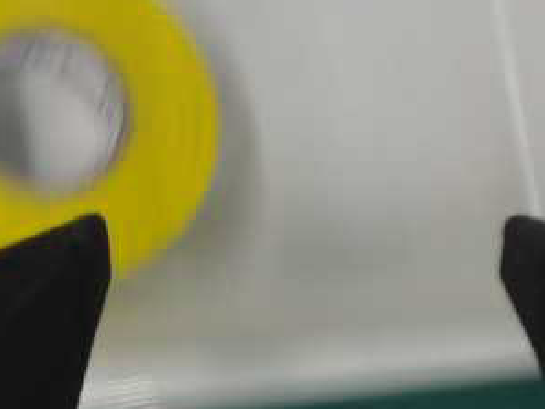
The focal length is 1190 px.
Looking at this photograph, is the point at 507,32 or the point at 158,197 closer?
the point at 158,197

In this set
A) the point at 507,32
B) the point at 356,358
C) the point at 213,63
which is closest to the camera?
the point at 356,358

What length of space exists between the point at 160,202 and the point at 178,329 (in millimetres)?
33

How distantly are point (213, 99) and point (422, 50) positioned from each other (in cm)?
6.9

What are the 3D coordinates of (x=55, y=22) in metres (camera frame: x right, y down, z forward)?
(-0.045, -0.038, 0.246)

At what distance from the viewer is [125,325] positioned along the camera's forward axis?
0.26 metres

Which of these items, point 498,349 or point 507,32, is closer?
point 498,349

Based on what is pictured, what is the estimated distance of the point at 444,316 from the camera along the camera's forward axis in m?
0.29

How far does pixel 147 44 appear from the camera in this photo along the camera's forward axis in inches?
9.92

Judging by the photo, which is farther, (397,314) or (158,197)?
(397,314)

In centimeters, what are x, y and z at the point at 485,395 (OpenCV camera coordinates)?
(5.1, 4.5, 28.8)

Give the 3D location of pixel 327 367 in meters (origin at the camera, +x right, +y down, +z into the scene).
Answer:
(0.011, 0.031, 0.230)

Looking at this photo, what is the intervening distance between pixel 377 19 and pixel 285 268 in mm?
68

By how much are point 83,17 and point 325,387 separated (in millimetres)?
91

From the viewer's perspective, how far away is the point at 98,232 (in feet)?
0.48

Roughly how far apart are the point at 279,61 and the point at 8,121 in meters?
0.07

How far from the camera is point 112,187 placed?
24.3 centimetres

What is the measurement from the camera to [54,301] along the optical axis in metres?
0.12

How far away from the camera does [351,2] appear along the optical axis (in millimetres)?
295

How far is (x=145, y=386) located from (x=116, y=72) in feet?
0.23

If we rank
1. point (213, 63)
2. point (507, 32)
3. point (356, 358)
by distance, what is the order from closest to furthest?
1. point (356, 358)
2. point (213, 63)
3. point (507, 32)

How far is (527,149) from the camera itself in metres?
0.30

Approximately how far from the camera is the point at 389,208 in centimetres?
28.8
